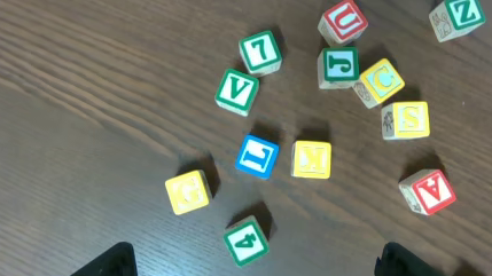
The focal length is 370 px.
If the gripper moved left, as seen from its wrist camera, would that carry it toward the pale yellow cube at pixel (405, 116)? no
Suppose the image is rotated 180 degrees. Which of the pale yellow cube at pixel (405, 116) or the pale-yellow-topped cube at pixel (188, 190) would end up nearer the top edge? the pale-yellow-topped cube
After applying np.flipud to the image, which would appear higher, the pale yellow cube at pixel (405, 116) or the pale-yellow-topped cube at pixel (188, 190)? the pale-yellow-topped cube
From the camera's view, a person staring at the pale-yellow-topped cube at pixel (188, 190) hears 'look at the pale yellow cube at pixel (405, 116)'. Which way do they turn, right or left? right
